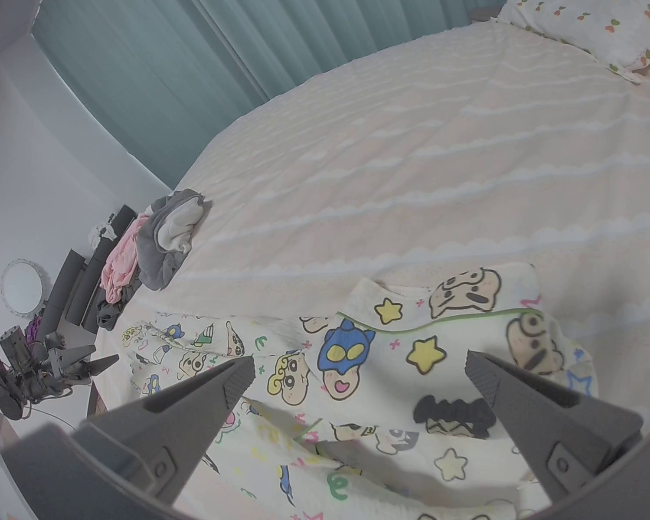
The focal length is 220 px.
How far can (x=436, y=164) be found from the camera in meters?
0.23

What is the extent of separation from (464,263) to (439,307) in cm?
5.8

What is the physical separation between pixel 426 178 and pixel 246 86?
158.4 cm

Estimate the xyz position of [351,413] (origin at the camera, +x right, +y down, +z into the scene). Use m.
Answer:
(0.015, 0.101, 0.132)

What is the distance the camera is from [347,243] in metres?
0.24

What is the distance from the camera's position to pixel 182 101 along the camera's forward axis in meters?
1.34

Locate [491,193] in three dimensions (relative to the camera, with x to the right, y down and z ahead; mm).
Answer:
(160, -64, 176)

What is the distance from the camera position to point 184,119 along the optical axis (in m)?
1.49

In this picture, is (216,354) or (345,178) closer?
(216,354)

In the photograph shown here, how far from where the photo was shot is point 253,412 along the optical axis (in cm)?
16.1

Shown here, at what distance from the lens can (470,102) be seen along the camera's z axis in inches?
9.90

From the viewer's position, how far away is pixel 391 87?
0.41 m

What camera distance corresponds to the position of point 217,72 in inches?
44.93

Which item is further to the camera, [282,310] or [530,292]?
[282,310]

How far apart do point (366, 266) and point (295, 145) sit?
0.38 metres

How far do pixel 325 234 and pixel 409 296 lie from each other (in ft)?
0.42

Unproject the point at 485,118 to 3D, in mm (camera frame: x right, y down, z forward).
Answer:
(215, -193, 223)

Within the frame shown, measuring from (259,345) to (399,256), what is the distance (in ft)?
0.52

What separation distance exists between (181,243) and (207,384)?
513 millimetres

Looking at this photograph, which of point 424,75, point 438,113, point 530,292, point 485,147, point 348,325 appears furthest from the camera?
point 424,75

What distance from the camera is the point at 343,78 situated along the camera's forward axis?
2.135 feet

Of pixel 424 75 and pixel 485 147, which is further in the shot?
pixel 424 75

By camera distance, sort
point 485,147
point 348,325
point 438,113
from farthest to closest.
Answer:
point 438,113 → point 485,147 → point 348,325
